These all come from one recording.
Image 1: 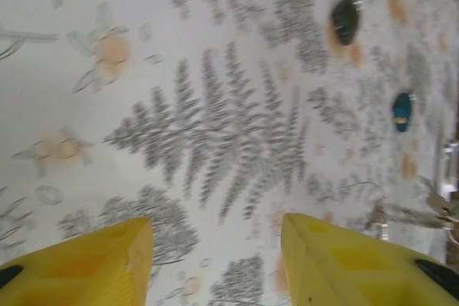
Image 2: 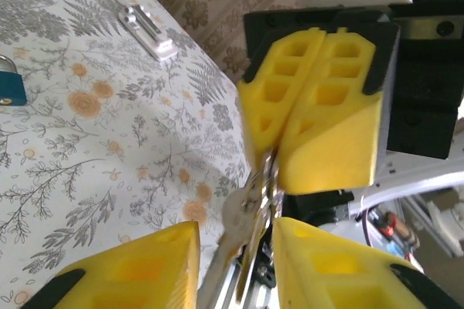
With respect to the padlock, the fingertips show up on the right side of the frame.
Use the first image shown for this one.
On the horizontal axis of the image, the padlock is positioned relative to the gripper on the right.
